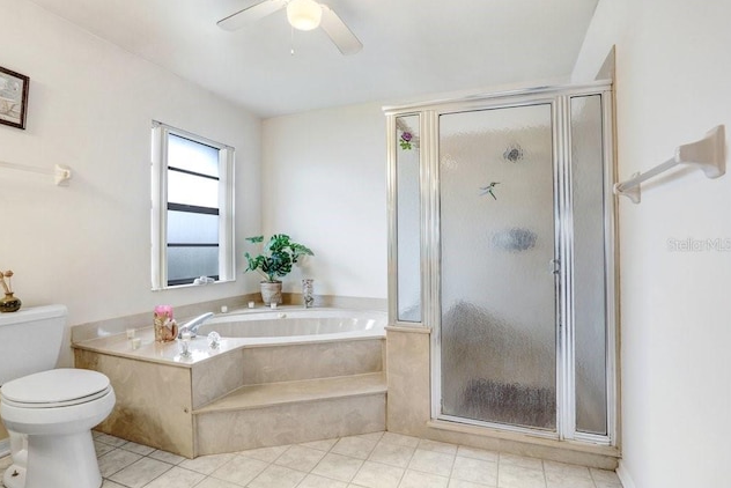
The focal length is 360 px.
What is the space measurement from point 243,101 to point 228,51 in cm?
91

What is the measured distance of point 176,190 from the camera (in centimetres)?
304

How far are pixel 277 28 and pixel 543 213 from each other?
1.94m

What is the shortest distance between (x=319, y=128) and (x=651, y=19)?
2792 millimetres

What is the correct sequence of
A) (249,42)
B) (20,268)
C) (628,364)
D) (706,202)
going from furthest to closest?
(249,42)
(20,268)
(628,364)
(706,202)

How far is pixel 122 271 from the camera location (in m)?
2.54

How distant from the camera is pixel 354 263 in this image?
3.52m

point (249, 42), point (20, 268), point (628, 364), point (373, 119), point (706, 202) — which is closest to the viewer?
point (706, 202)

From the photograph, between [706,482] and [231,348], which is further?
[231,348]

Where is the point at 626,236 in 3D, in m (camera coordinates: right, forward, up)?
(1.20, 1.66, 0.03)

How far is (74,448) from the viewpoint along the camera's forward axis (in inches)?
64.5

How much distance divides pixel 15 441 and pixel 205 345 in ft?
3.17

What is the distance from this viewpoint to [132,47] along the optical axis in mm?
2518

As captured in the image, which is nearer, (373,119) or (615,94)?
(615,94)

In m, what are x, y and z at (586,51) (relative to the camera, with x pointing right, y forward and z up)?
(1.43, 2.33, 1.24)

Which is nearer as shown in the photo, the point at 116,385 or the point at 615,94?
the point at 615,94

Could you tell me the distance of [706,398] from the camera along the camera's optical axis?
101 cm

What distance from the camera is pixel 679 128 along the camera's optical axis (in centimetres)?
116

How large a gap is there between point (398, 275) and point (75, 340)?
81.4 inches

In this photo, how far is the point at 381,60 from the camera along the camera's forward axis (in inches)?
104

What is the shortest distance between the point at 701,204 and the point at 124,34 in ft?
10.2

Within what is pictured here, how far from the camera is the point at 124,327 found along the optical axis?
2.54 metres

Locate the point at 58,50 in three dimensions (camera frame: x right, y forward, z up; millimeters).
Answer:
(-1867, 2193, 1177)
